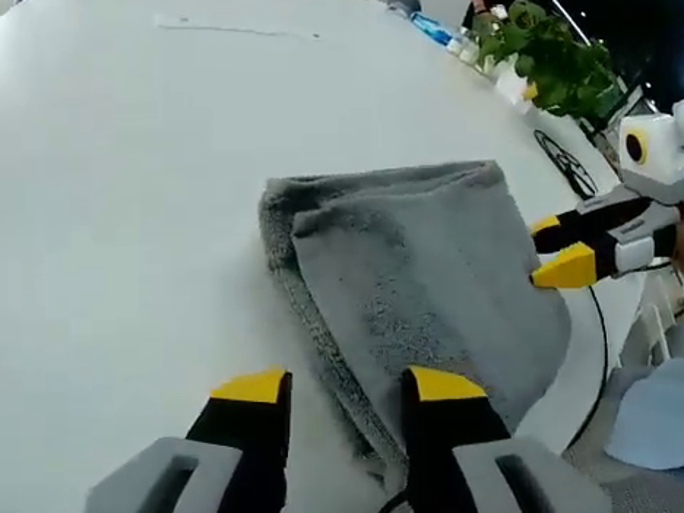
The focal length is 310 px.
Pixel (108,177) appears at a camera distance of 14.9 cm.
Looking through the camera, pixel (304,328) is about 15.5 cm away.
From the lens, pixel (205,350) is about 13.0 cm away.
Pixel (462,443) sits 6.4 cm from the camera.
